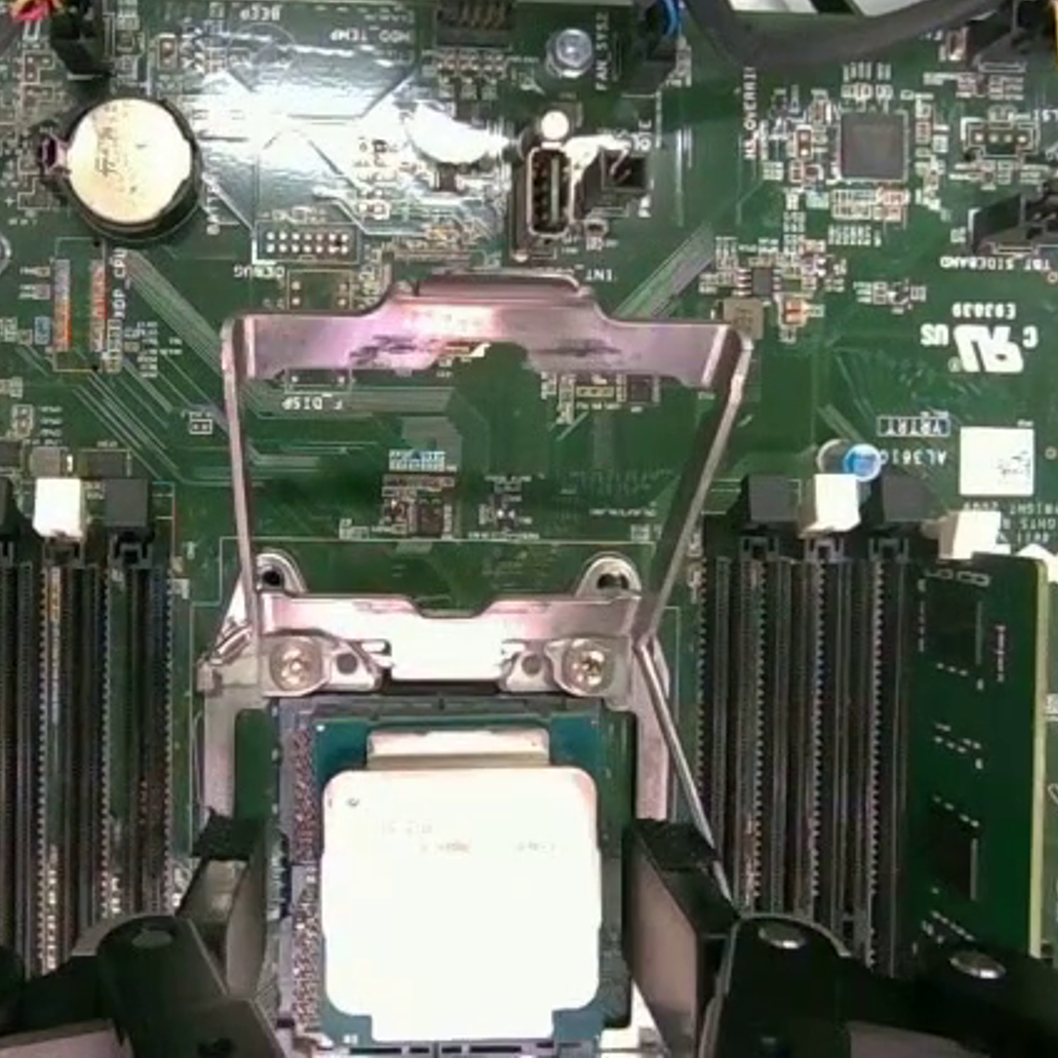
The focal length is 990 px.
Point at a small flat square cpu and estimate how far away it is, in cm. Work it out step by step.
Position in the image: (460, 894)
Opposite edges: (320, 906), (600, 901)
Size in the image = √((600 - 320)² + (906 - 901)²) = 280 px
Real size ≈ 4.4 cm
Depth = focal length · real size / size in the image = 990 · 4.4 / 280 = 15.6 cm
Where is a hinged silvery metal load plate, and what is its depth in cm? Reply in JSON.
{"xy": [442, 325], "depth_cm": 16.2}
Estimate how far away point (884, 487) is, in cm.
14.9
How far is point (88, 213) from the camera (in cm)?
15.7
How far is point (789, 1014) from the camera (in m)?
0.091
